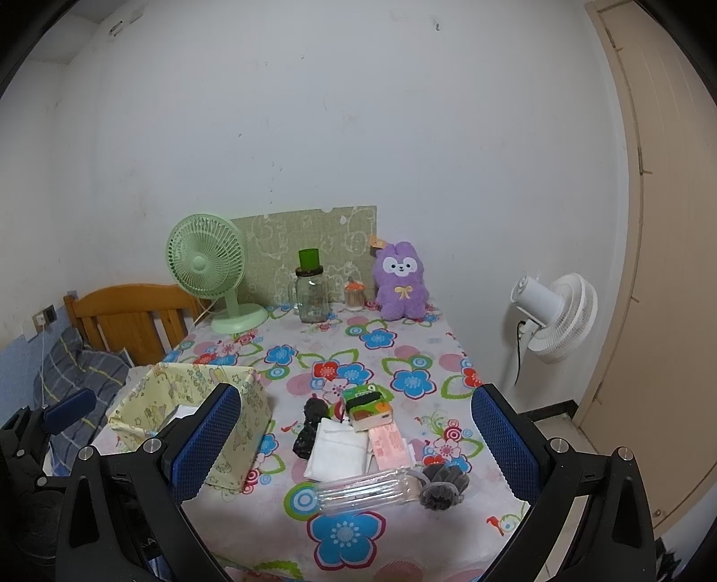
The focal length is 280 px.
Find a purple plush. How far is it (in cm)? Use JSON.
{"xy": [402, 296], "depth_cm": 68.6}
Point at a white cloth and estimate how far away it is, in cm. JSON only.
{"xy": [339, 451], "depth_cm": 30.3}
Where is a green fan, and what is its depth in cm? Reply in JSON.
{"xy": [205, 247], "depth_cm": 55.1}
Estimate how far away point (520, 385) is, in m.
1.00
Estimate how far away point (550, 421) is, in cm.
108.2
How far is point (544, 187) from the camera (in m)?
0.69
